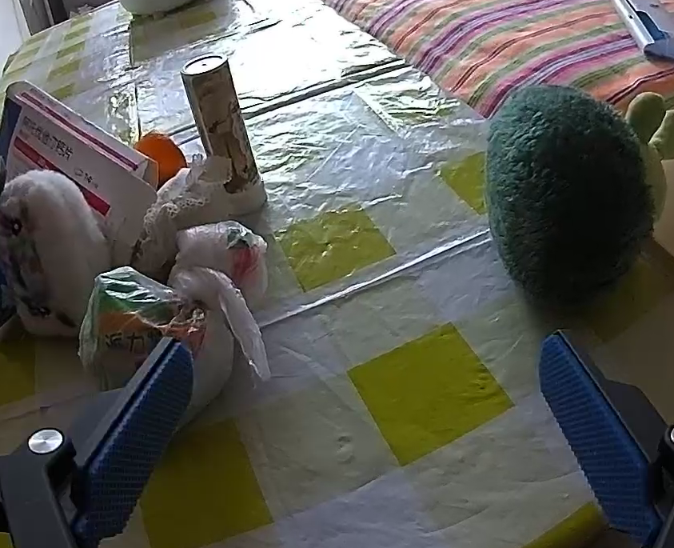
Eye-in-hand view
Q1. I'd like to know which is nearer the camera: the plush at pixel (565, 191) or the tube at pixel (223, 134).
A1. The plush.

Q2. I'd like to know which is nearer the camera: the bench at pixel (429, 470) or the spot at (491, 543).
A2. The spot at (491, 543).

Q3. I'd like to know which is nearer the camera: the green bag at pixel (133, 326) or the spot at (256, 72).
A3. The green bag at pixel (133, 326).

